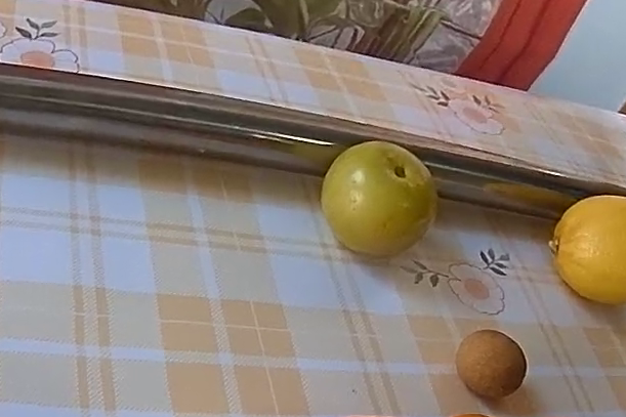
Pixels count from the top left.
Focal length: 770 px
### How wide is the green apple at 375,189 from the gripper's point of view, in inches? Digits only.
1.8

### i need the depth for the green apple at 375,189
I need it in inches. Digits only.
11.8

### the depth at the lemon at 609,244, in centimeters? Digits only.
32.5

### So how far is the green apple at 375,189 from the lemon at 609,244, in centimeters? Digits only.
12.6

